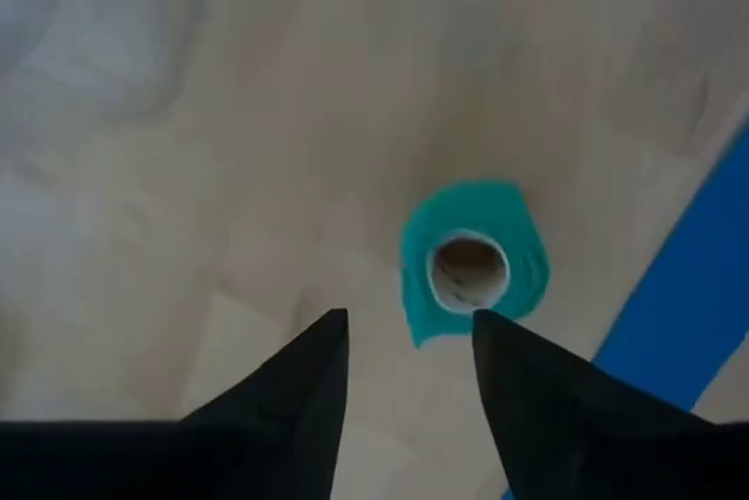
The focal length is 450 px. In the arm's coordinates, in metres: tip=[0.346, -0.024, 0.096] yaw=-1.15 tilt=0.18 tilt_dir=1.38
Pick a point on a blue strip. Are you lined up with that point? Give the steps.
Blue strip: pixel (701, 264)
Where the gripper would land: (420, 284)
Error right in the image ≈ 0.112 m
Error up in the image ≈ -0.003 m
Image right, in the arm's axes = (cos(yaw), sin(yaw)) = (cos(-1.15), sin(-1.15)) = (0.408, -0.913)
Image up, in the arm's axes = (-sin(yaw), cos(yaw)) = (0.913, 0.408)
Move = error right × image right + error up × image up = 0.112 × (0.408, -0.913) + (-0.003) × (0.913, 0.408) = (0.043, -0.103) m
New position = tip + move = (0.346, -0.024) + (0.043, -0.103) = (0.389, -0.127) m
Length of the move = √(0.043² + (-0.103)²) = 0.112 m
Lined up (within 0.02 m)? 0.112 ≥ 0.02, so no
